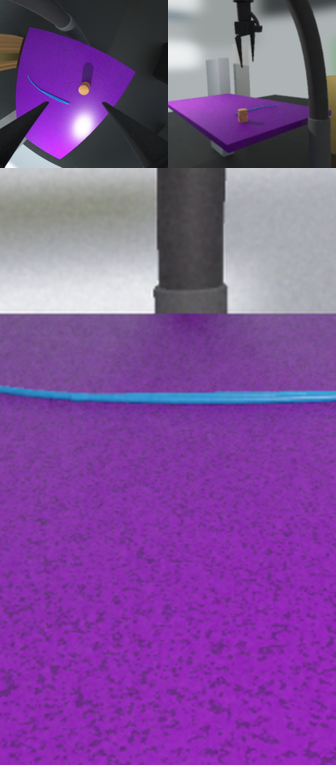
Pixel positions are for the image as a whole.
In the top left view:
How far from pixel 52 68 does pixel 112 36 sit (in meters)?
1.020

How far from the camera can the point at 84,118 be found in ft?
1.482

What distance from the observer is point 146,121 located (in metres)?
1.256

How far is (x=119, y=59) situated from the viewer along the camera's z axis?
109.2 centimetres

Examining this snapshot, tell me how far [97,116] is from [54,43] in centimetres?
43.9

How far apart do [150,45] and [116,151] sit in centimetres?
238.8

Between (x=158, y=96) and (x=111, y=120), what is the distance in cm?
99.5

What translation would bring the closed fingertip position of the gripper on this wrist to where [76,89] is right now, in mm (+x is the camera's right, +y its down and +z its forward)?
(-23, -7, 275)

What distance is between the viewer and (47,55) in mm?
390

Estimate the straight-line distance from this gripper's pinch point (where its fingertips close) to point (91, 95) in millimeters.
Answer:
276

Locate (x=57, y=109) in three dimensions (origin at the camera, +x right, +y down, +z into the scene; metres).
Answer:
(-0.154, 0.151, 0.469)

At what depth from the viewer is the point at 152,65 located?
100.5 centimetres

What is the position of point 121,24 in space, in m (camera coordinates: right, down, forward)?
(0.567, -0.845, 0.937)

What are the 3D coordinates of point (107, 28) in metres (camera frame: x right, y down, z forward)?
(0.349, -0.784, 0.995)

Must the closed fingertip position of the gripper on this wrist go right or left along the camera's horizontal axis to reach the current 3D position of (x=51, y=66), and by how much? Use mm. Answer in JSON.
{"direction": "left", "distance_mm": 154}

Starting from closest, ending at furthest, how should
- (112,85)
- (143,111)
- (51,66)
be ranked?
1. (112,85)
2. (51,66)
3. (143,111)

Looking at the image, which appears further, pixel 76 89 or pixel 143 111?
pixel 143 111

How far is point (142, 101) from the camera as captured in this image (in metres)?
1.181

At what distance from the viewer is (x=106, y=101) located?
40.1 centimetres

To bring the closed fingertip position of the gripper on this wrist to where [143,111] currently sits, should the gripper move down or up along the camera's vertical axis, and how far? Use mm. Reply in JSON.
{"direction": "down", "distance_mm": 461}

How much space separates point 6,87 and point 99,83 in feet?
8.858

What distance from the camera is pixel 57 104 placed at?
45.9 centimetres

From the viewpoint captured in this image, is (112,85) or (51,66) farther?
(51,66)

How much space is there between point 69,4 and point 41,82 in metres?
1.403

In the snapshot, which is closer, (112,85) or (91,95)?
(112,85)

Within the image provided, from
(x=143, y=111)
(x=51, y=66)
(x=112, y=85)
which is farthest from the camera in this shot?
(x=143, y=111)

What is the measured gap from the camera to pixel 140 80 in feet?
3.632
